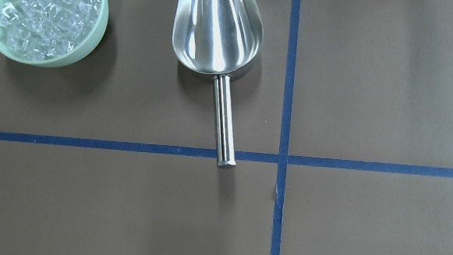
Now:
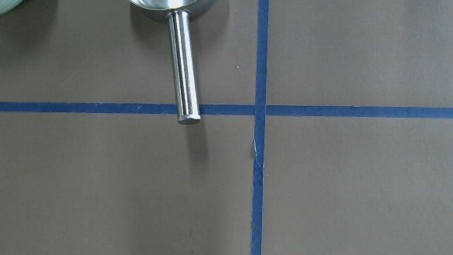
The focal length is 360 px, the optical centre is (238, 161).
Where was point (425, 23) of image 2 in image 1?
[425, 95]
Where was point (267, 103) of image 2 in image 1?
[289, 153]
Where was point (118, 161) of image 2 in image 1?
[156, 194]
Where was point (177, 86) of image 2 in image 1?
[218, 136]
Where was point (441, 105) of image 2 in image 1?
[437, 165]
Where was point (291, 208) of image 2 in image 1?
[306, 246]
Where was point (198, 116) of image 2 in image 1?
[234, 163]
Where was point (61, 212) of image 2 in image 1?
[102, 236]
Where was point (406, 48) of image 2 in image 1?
[408, 116]
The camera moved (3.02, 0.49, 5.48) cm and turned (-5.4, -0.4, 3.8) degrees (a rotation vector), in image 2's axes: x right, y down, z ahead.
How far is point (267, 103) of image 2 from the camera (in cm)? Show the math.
Same point in image 1: (289, 153)
Lens distortion: small
Corrected for the turn = (289, 153) rotated by (5.4, 0.4, -3.8) degrees = (290, 115)
Parallax in x = 290 - 267 = 23 px
Pixels from centre = 290 - 238 = 52 px
Depth = (focal length * move right - pixels from centre * move ahead) / parallax = (360 * 3.02 - 52 * 5.48) / 23 = (1087.2 - 284.96) / 23 = 802.24 / 23 = 34.9 cm
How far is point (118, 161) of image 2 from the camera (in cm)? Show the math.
Same point in image 1: (156, 194)
Lens distortion: small
Corrected for the turn = (156, 194) rotated by (5.4, 0.4, -3.8) degrees = (160, 165)
Parallax in x = 160 - 118 = 42 px
Pixels from centre = 160 - 238 = -78 px
Depth = (focal length * move right - pixels from centre * move ahead) / parallax = (360 * 3.02 - (-78) * 5.48) / 42 = (1087.2 - (-427.44)) / 42 = 1514.64 / 42 = 36.1 cm
